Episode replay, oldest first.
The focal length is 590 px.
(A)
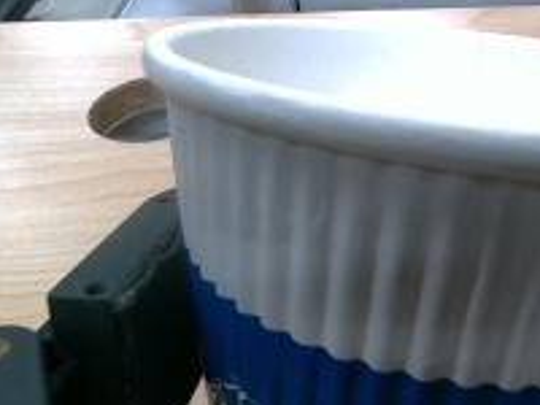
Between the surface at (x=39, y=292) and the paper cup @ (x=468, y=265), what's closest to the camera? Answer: The paper cup @ (x=468, y=265).
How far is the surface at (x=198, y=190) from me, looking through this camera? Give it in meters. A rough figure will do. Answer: 0.06 m.
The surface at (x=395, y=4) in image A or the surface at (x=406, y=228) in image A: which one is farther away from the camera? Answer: The surface at (x=395, y=4) in image A.
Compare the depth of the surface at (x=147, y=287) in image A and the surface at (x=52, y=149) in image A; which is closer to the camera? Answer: The surface at (x=147, y=287) in image A.
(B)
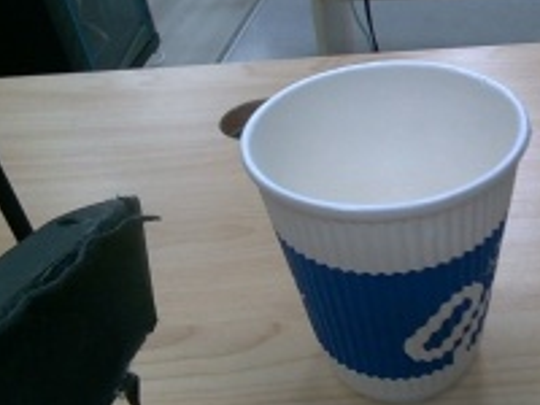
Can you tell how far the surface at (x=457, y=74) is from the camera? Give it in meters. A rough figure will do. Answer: 0.18 m.
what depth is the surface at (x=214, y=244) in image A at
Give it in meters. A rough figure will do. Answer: 0.06 m.
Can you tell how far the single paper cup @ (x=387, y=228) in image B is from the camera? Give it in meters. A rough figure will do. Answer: 0.13 m.
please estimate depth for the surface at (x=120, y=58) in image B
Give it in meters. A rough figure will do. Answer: 1.91 m.
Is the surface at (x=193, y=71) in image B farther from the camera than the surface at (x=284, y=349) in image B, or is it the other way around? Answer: The surface at (x=193, y=71) in image B.
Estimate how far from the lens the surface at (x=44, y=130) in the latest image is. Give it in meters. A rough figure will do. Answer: 0.40 m.
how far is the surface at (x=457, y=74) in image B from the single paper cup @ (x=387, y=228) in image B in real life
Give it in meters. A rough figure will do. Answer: 0.07 m.
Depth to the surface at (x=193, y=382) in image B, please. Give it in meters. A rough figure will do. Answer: 0.22 m.
